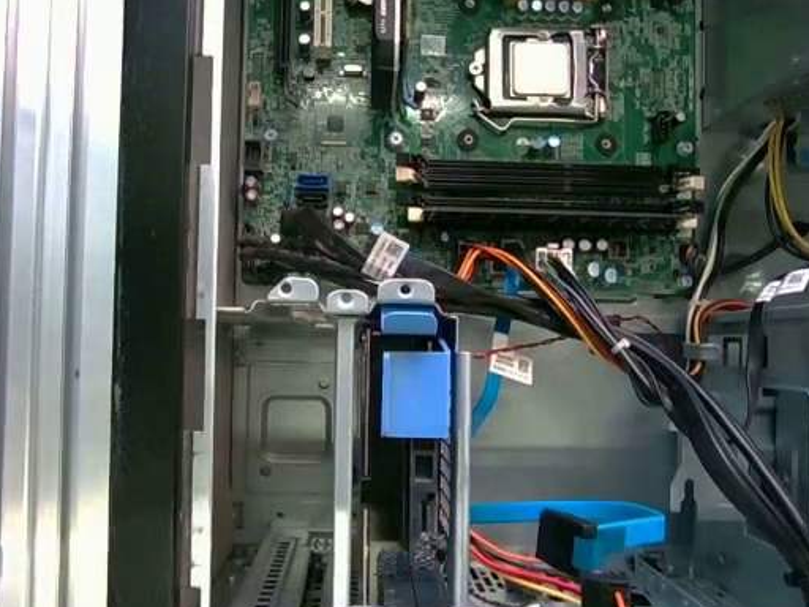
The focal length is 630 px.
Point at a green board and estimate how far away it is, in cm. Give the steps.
Location: (310, 119)
Edge pixels: (245, 106), (694, 106)
Span in pixels = 694 - 245 = 449 px
True span ≈ 24.3 cm
Depth = focal length * true span / span in pixels = 630 * 24.3 / 449 = 34.1 cm
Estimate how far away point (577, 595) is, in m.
0.217
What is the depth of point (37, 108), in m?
0.349
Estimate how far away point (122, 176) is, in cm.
17.3
